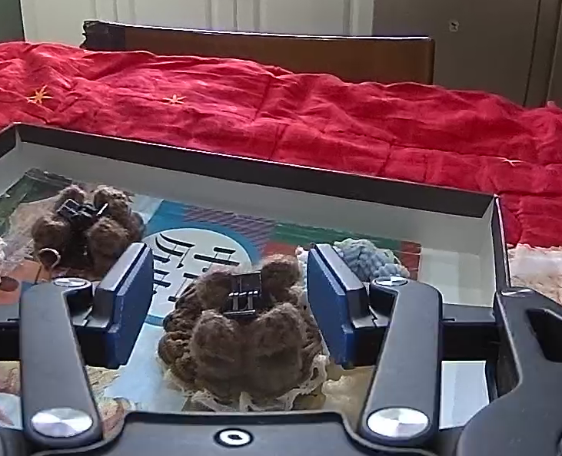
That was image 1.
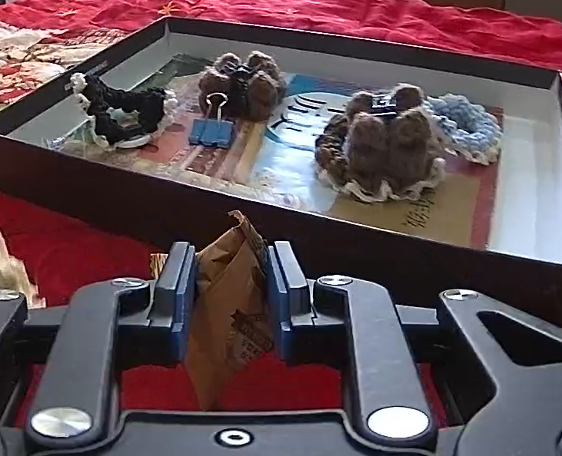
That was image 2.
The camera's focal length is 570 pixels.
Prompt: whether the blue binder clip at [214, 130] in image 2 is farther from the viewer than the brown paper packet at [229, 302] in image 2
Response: yep

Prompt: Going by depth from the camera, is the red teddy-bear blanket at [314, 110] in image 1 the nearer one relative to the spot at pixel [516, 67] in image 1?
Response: yep

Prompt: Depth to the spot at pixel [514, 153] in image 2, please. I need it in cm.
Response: That's 33.6cm.

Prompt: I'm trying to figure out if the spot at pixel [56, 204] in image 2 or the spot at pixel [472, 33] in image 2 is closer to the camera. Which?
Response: That would be the spot at pixel [56, 204] in image 2.

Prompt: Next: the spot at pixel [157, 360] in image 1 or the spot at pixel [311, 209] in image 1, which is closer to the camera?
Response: The spot at pixel [157, 360] in image 1 sits closer.

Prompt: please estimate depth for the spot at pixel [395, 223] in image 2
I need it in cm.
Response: That's 28.6cm.

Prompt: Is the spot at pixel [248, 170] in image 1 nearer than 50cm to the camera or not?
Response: yep

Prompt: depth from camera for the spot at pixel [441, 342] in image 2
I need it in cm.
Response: The camera is 8.9cm from the spot at pixel [441, 342] in image 2.

